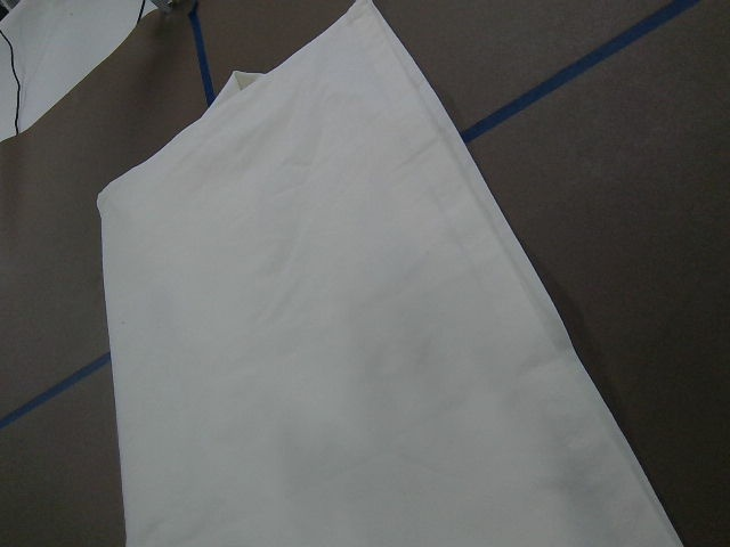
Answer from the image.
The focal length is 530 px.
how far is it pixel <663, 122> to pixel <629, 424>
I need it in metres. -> About 0.165 m.
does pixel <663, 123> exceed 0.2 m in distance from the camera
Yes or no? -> Yes.
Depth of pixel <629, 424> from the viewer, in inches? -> About 10.0 in.
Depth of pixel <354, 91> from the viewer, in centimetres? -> About 42.1 cm.
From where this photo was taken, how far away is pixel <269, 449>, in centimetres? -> About 34.5 cm.
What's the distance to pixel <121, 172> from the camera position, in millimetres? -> About 553 mm.
